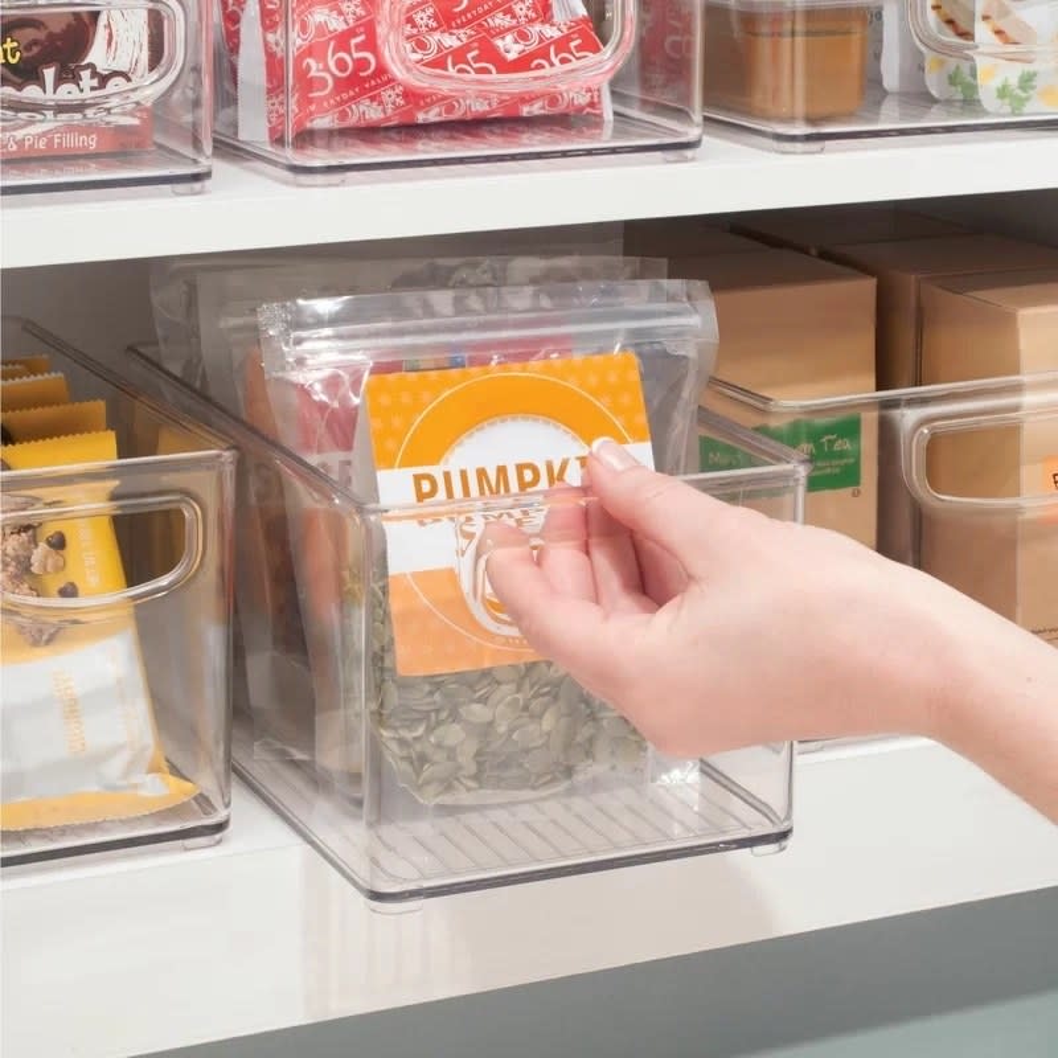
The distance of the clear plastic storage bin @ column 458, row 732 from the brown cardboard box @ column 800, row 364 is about 253 mm.
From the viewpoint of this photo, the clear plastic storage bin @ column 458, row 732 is 1102 mm away.
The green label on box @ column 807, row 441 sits 1201 mm from the camera.
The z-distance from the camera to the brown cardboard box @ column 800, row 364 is 1250 mm.
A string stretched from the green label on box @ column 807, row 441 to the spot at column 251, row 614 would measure 239 mm.
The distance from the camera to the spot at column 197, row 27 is 1069 mm.
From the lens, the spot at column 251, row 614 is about 1182 mm away.
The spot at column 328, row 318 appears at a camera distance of 1143 mm.
